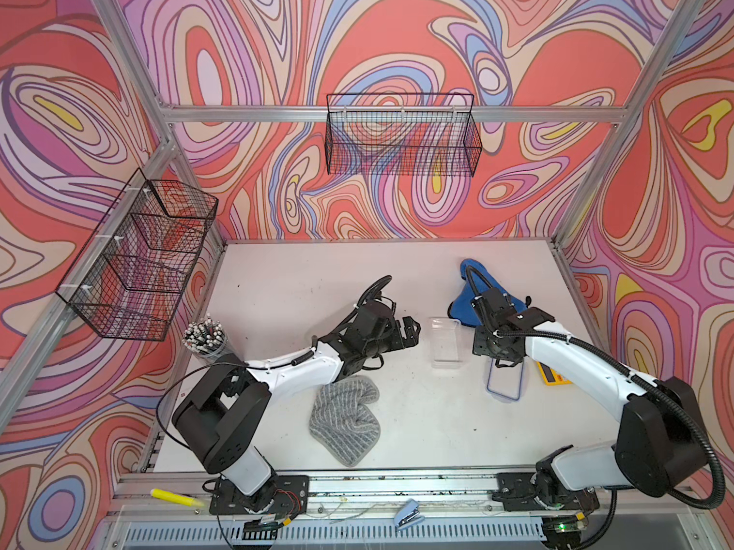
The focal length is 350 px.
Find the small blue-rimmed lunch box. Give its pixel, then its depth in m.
(503, 395), 0.882 m
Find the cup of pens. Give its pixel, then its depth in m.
(210, 339), 0.781 m
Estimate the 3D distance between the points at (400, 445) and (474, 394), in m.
0.23
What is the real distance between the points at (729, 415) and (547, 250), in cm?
65.2
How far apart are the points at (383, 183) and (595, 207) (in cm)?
64.5
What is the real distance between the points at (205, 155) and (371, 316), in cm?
71.7
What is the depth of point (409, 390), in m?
0.90
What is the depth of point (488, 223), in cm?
121.2
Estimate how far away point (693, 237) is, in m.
0.74
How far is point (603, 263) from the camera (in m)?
1.03
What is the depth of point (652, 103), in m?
0.85
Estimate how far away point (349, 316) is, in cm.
70.7
